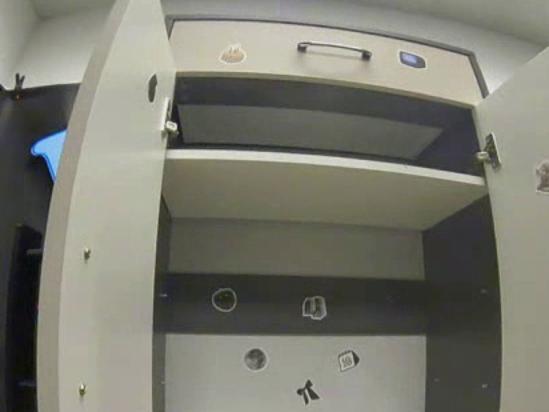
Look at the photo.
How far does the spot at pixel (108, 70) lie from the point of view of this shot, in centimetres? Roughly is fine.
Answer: 29 centimetres
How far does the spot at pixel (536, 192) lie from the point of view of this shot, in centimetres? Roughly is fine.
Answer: 46 centimetres
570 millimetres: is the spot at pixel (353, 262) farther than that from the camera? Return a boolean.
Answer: True
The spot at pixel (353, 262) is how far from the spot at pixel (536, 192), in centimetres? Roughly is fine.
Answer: 39 centimetres
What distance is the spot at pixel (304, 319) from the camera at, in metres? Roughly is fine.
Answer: 0.72 metres
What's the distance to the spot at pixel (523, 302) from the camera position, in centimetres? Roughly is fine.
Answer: 45 centimetres
